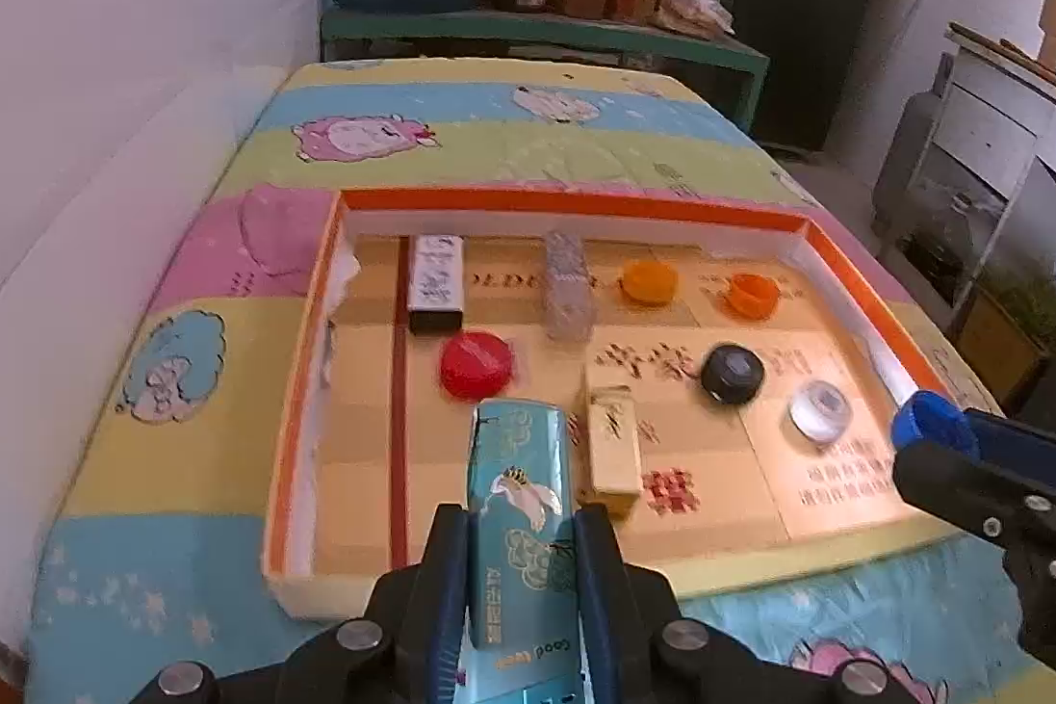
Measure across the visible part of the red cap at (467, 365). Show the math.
Physical size ≈ 2.9 cm
Edges: (440, 364), (513, 368)
Size in pixels = √((513 - 440)² + (368 - 364)²) = 73 px
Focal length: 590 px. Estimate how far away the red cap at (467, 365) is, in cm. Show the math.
Depth = focal length × physical size / size in pixels = 590 × 2.9 / 73 = 23.4 cm
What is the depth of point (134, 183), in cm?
25.9
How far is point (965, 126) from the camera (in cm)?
104.3
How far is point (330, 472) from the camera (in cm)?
20.8
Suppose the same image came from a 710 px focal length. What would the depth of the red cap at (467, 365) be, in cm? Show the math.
Depth = focal length × physical size / size in pixels = 710 × 2.9 / 73 = 28.2 cm
